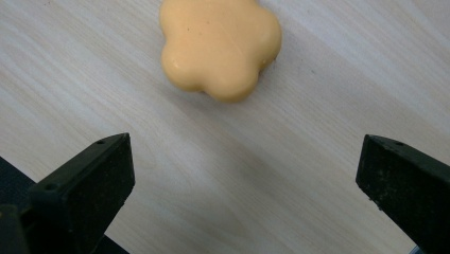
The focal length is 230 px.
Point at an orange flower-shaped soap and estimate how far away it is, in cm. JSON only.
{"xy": [222, 33], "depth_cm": 11.1}
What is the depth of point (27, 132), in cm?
15.7
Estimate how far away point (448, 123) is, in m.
0.142
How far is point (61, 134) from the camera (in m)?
0.156
